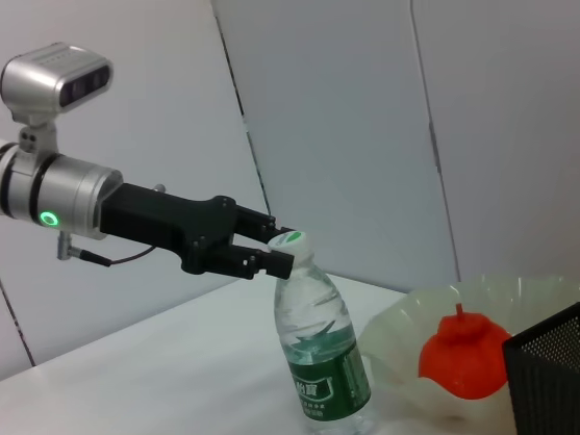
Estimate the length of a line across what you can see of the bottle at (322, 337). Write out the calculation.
Physical size ≈ 5.8 cm
Edge pixels: (284, 349), (352, 328)
Size in the image = √((352 − 284)² + (349 − 328)²) = 71 px
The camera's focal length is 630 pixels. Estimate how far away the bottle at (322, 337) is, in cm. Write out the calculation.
Depth = focal length × physical size ÷ size in the image = 630 × 5.8 ÷ 71 = 51.5 cm
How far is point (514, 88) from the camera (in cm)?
56.4
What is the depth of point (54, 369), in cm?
84.6
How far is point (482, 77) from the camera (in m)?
0.590
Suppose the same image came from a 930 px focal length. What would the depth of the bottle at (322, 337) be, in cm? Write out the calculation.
Depth = focal length × physical size ÷ size in the image = 930 × 5.8 ÷ 71 = 76.0 cm
